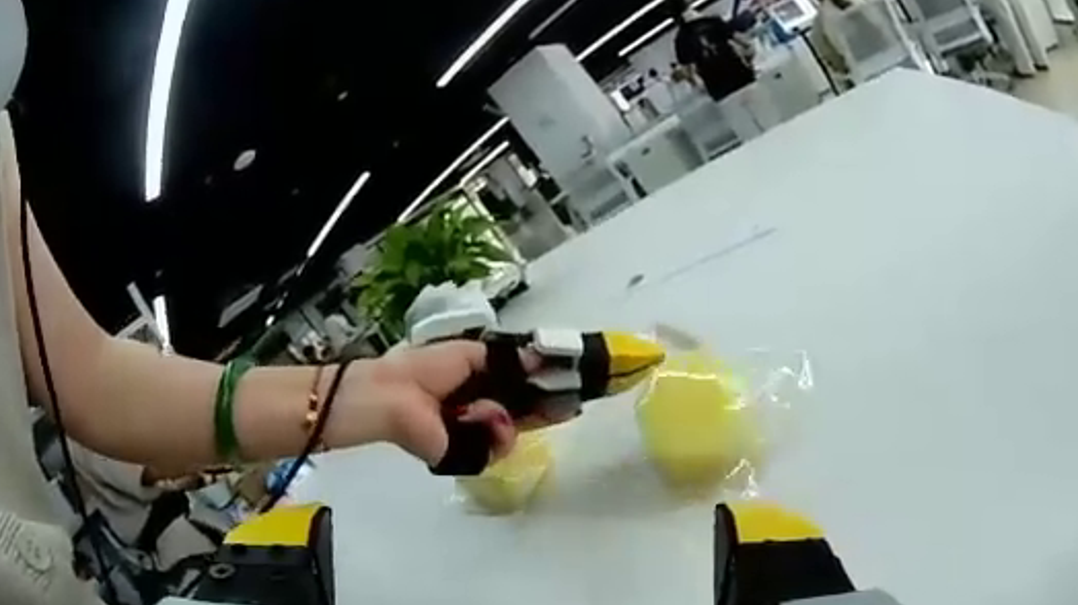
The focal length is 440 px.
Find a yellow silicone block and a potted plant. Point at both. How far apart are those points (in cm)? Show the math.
Yellow silicone block: pixel (694, 410), depth ≈ 26.9 cm
Potted plant: pixel (451, 245), depth ≈ 94.2 cm
Difference across the image ≈ 35.1 cm
Depth difference = 94.2 - 26.9 = 67.3 cm
Total distance = sqrt(difference across the image^2 + depth difference^2) = sqrt(35.1^2 + 67.3^2) = 75.9 cm
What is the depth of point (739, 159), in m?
0.87
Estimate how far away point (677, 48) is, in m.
2.41
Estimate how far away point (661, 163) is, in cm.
309.5
